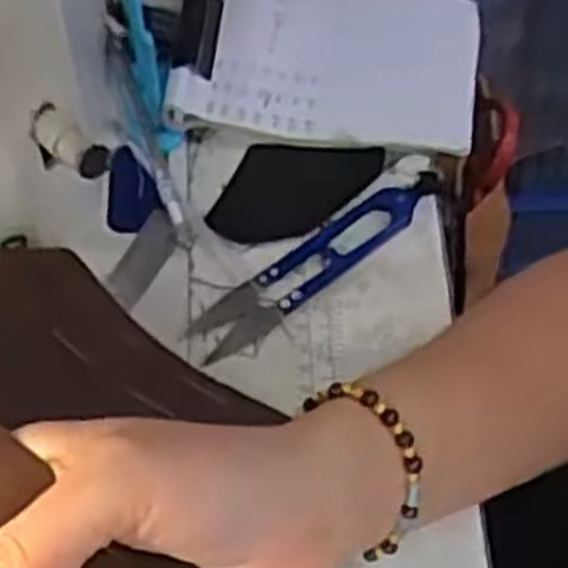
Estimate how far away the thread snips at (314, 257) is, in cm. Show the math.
Opposite edges: (201, 364), (441, 184)
True size ~ 13.3 cm
Apparent size = sqrt((441 - 201)**2 + (364 - 184)**2) = 300 px
Focal length ~ 1050 px
Depth = focal length * true size / apparent size = 1050 * 13.3 / 300 = 46.5 cm
